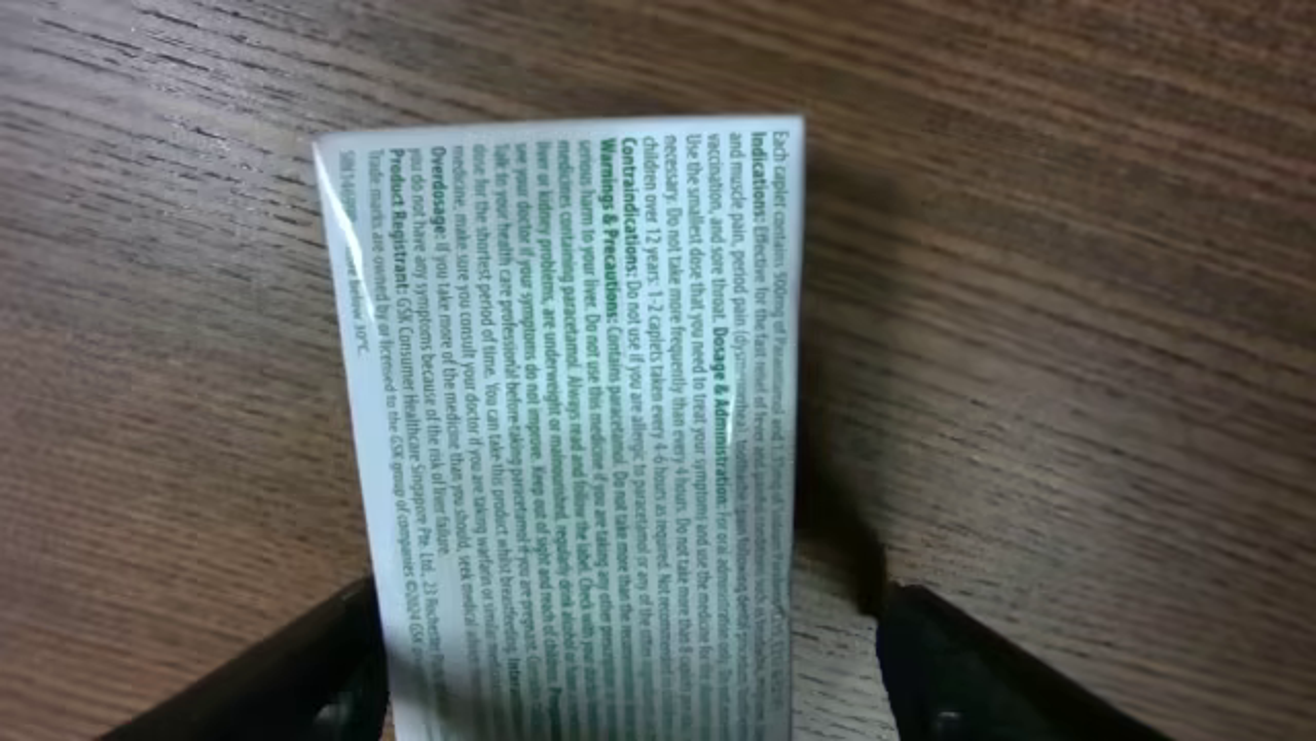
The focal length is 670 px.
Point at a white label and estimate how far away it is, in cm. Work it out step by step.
Pixel: (564, 254)
Opposite edges: (354, 429), (794, 429)
Size in pixels = 794 - 354 = 440 px
True size: about 4.8 cm
Distance from the camera = focal length * true size / size in pixels = 670 * 4.8 / 440 = 7.3 cm
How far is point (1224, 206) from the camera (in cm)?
9.0
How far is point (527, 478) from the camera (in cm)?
7.3
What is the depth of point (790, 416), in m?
0.073
